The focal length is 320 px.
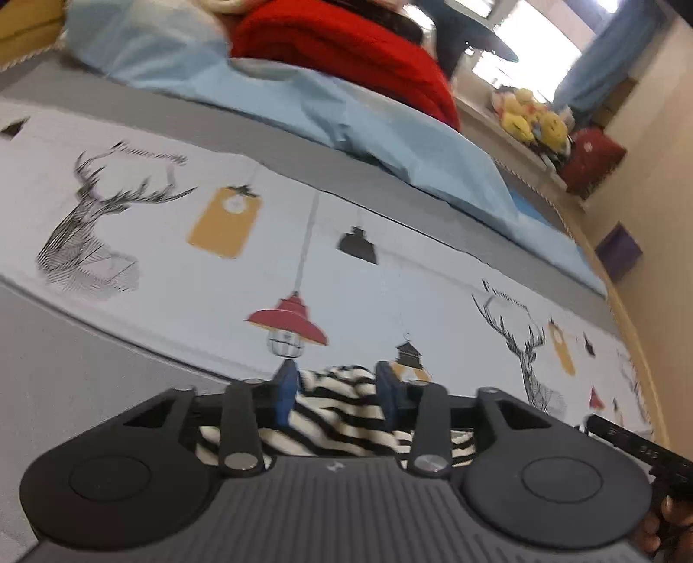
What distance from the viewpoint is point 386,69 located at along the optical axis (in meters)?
0.542

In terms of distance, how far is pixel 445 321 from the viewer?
1.423ft

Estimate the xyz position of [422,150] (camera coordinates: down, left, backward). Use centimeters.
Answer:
(-29.6, -17.2, -62.2)

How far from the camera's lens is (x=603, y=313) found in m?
0.793

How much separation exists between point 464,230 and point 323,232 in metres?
0.344

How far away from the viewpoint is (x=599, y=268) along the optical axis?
959mm

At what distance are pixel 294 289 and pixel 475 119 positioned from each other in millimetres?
1118

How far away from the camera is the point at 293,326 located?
0.329 m

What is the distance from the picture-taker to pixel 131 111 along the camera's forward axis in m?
0.429

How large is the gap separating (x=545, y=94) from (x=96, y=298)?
2251mm

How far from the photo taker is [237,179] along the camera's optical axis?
0.431 metres

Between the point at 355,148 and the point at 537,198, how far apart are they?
97.6 centimetres

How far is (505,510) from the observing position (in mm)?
42

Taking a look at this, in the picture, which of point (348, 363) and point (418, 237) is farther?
point (418, 237)

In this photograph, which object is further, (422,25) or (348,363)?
(422,25)

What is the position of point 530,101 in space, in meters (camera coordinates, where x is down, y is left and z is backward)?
(-0.865, -0.862, -1.093)

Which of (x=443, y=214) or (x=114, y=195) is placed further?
(x=443, y=214)

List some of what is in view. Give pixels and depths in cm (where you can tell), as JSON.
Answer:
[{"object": "striped garment", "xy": [342, 416]}, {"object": "printed bedsheet", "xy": [390, 282], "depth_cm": 43.5}, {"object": "pale blue blanket", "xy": [390, 130], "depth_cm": 60.2}]
